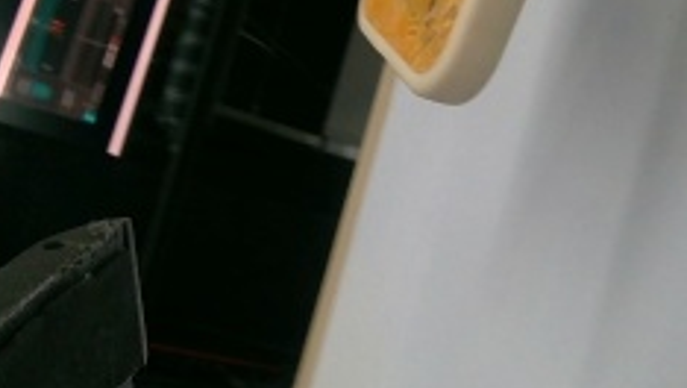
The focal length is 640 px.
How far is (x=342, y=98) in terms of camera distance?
1807 millimetres

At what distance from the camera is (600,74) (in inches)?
9.03

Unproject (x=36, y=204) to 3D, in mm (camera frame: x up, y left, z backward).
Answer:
(-22, 660, -1435)

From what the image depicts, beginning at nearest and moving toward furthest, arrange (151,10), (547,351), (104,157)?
(547,351) → (104,157) → (151,10)

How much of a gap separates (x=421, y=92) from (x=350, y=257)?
29.1cm

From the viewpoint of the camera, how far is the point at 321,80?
1885 mm

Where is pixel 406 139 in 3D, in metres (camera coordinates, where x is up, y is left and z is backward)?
(0.033, -0.039, -0.387)

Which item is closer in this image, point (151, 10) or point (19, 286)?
point (19, 286)

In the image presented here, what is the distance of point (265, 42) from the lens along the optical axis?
6.081 feet

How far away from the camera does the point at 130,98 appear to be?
1551 mm

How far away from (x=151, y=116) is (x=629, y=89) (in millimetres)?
1462

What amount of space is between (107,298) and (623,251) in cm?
16.3

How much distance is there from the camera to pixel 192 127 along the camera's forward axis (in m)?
1.142

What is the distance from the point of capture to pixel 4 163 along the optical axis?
1.397 meters

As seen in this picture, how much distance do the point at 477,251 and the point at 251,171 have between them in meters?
1.437

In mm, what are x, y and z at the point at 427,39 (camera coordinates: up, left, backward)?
(33, -18, -137)

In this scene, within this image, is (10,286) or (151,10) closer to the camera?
(10,286)

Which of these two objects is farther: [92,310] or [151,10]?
[151,10]

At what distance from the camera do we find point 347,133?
1806mm

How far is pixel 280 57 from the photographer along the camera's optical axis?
1.858 meters

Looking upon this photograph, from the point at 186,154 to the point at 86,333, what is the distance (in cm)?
108.6

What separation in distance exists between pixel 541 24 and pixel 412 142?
0.117m

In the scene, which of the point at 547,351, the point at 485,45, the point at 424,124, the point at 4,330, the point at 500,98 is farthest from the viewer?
the point at 424,124
